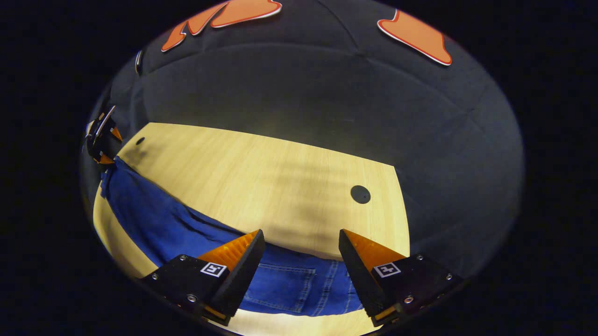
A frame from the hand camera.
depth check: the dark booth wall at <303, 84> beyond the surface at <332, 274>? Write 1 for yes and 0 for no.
1
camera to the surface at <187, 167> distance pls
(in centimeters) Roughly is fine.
about 30 cm
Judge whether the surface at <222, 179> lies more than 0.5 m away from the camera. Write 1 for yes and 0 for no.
0
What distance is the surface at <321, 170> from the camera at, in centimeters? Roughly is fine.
about 35 cm
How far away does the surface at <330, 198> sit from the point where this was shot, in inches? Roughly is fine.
about 12 in
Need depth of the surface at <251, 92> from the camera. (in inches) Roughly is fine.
about 11 in
